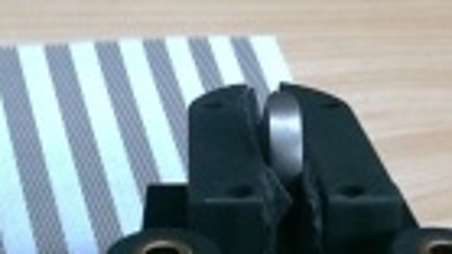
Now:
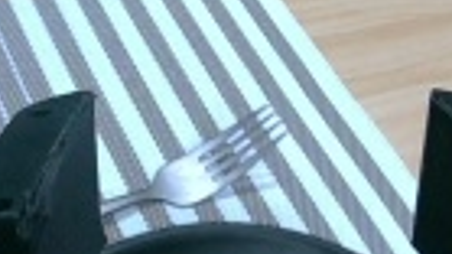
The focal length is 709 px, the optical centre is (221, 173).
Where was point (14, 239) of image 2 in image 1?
on the gripper
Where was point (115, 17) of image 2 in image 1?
[90, 95]
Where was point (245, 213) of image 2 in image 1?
out of view
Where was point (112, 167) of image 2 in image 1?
out of view
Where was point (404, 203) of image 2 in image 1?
out of view
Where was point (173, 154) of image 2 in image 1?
out of view
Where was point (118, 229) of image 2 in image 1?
out of view
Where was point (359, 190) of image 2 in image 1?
out of view
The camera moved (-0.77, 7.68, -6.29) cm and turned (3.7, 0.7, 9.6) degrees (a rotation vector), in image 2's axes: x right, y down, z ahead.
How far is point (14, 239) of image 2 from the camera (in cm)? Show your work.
In image 1: it moves with the camera, so can't triangulate
Estimated depth: about 7.6 cm
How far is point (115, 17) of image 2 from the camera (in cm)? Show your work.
In image 1: (90, 95)
Lens distortion: small
With the camera's turn undone = (90, 95) rotated by (-3.7, -0.7, -9.6) degrees = (74, 164)
Shift in y = 164 - 17 = 147 px
Pixels from centre = 164 - 173 = -9 px
Depth = (focal length * move down - pixels from centre * move ahead) / shift = (709 * 7.68 - (-9) * (-6.29)) / 147 = (5445.12 - 56.61) / 147 = 5388.51 / 147 = 36.7 cm
